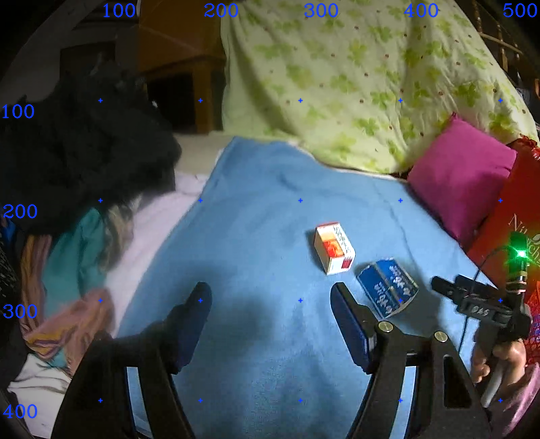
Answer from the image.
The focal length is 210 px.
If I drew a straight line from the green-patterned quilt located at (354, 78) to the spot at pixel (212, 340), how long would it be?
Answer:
41.6 inches
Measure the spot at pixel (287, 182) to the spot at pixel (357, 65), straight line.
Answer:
27.8 inches
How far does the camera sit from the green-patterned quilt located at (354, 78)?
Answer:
27.1 inches
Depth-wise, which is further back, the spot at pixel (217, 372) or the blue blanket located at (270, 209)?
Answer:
The blue blanket located at (270, 209)
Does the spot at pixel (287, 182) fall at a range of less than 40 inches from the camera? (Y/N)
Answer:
Y
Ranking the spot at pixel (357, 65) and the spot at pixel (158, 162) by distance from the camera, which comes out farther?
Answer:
The spot at pixel (357, 65)
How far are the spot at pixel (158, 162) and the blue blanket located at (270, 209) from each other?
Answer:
12.4 inches
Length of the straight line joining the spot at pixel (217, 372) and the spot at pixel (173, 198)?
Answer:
18.5 inches
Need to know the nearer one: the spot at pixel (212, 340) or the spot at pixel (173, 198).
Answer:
The spot at pixel (212, 340)
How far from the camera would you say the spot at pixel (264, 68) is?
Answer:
27.2 inches
